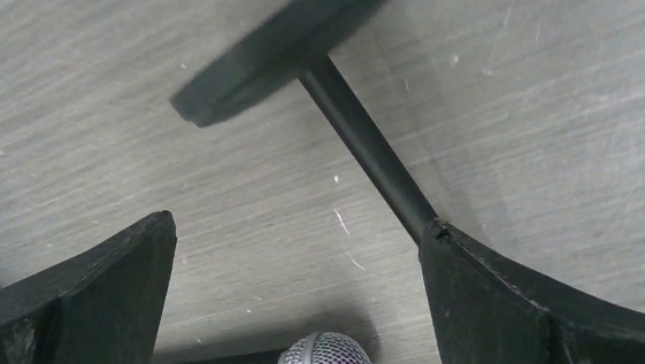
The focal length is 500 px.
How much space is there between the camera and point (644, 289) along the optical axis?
0.249 metres

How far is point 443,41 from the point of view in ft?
0.795

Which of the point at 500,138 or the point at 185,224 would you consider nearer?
the point at 500,138

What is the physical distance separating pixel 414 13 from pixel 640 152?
0.124 meters

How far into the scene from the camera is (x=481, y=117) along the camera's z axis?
0.247m

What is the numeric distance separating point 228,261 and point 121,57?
136mm

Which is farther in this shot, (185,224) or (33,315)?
(185,224)

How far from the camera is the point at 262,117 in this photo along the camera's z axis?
0.274 metres

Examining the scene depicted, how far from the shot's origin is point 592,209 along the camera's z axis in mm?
245

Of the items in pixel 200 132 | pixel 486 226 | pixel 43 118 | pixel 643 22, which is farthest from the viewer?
pixel 43 118

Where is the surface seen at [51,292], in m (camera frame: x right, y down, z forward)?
(-0.049, 0.020, 0.087)

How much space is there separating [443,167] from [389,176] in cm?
5.2

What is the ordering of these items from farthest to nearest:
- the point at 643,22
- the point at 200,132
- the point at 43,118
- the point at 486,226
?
the point at 43,118 → the point at 200,132 → the point at 486,226 → the point at 643,22

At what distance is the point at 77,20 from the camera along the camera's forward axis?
0.286m

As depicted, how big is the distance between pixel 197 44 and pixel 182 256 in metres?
0.130

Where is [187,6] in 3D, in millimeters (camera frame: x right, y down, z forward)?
(-74, -97, 268)

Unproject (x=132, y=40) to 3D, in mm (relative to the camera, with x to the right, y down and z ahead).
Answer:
(-110, -82, 281)

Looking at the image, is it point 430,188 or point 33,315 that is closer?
point 33,315

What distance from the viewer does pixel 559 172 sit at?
245 millimetres

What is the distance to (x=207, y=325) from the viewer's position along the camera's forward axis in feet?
1.043

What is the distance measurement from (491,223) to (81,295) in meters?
0.214

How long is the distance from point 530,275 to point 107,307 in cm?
8.6

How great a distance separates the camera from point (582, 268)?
0.254m
